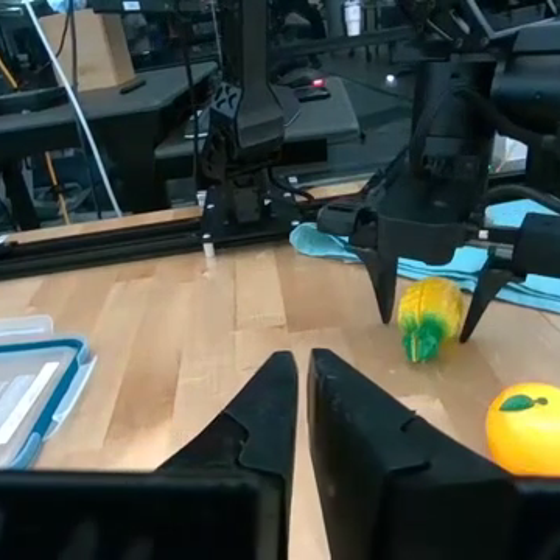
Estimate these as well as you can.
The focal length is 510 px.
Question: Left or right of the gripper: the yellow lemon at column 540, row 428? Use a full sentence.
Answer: Relative to my fingers, the yellow lemon at column 540, row 428 is on my right.

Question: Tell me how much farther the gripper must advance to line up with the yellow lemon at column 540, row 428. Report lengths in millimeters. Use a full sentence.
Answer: The axial distance from the jaws to the yellow lemon at column 540, row 428 is 118 mm.

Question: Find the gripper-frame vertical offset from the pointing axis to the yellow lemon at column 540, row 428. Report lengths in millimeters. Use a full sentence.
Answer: The tool-frame vertical offset from the gripper line to the yellow lemon at column 540, row 428 comes out to 100 mm down.

